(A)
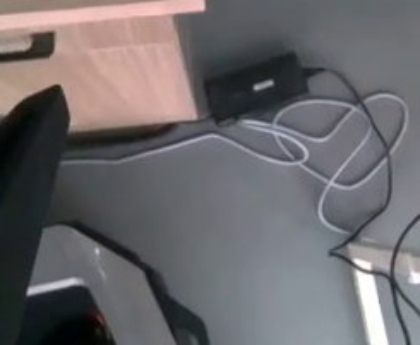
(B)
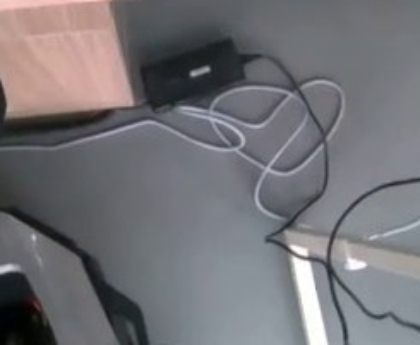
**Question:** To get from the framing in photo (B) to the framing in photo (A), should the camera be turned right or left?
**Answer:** left

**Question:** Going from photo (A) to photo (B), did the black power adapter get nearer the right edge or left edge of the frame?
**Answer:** left edge

